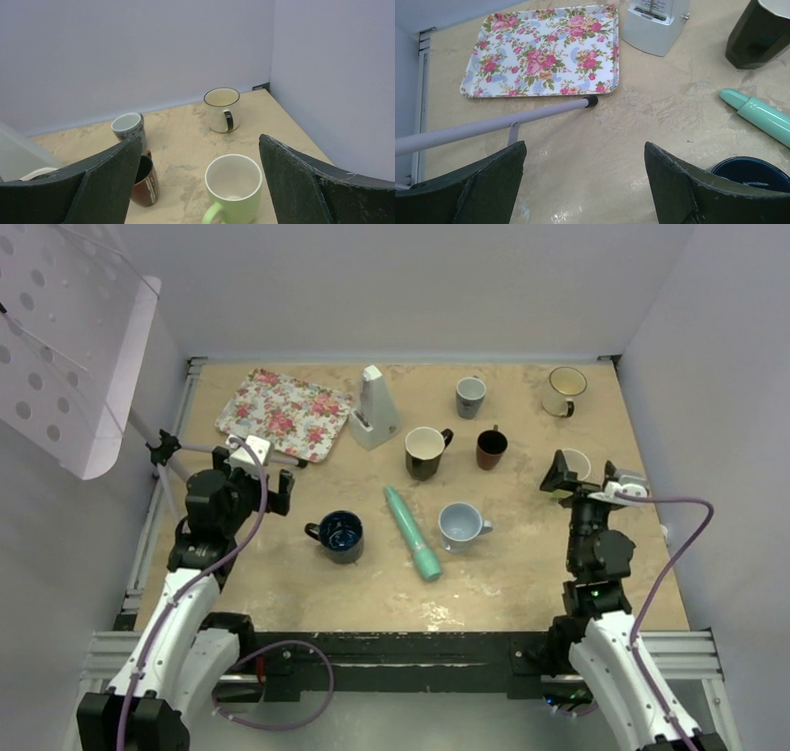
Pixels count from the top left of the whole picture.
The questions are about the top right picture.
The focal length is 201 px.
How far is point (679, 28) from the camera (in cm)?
35.6
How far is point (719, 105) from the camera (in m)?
0.315
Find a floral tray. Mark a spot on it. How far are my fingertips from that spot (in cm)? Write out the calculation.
Where the fingertips would meet: at (584, 147), depth: about 14.8 cm
Floral tray: at (544, 51), depth: about 39.9 cm
Forward = object depth - fingertip depth = 39.9 - 14.8 = 25.1 cm
Right of the fingertips: about -9.5 cm
Down from the fingertips: about -14.9 cm
Total distance = sqrt(forward^2 + right^2 + down^2) = sqrt(25.1^2 + (-9.5)^2 + (-14.9)^2) = 30.7 cm
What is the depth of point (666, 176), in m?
0.103
